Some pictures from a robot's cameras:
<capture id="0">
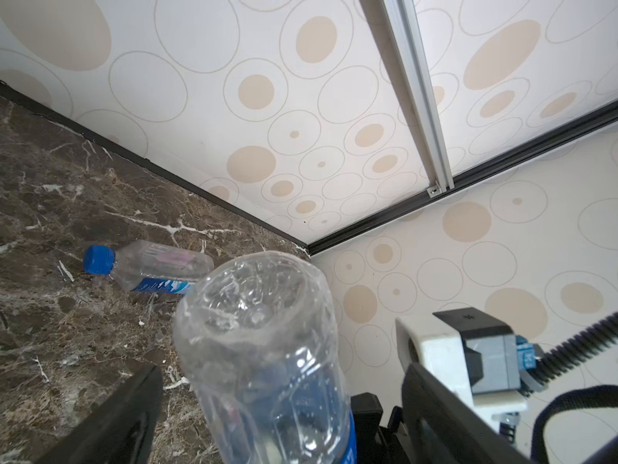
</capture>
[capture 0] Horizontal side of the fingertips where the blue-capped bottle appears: left
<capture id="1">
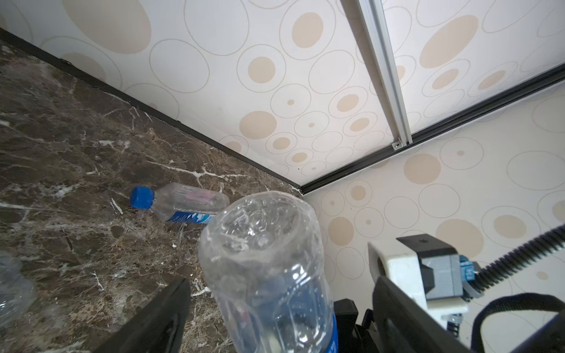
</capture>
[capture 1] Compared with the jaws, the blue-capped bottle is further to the left in the image.
